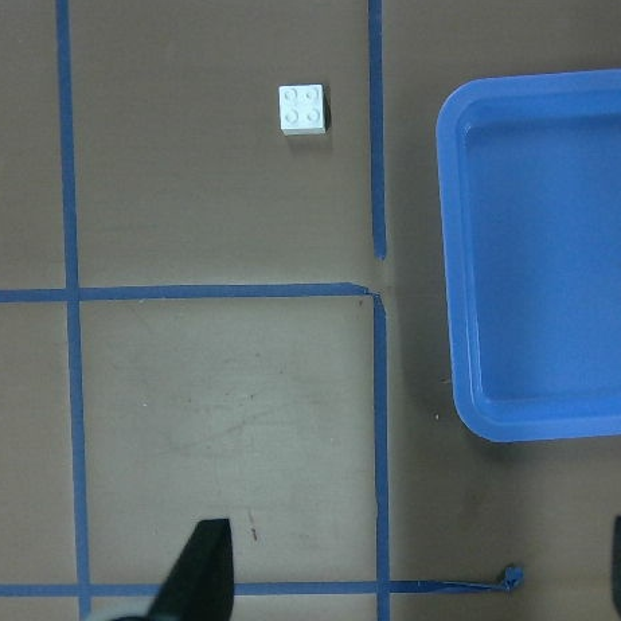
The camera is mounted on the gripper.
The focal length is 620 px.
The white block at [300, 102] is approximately 3.4 cm in width.
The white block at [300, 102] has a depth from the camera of 46.3 cm.
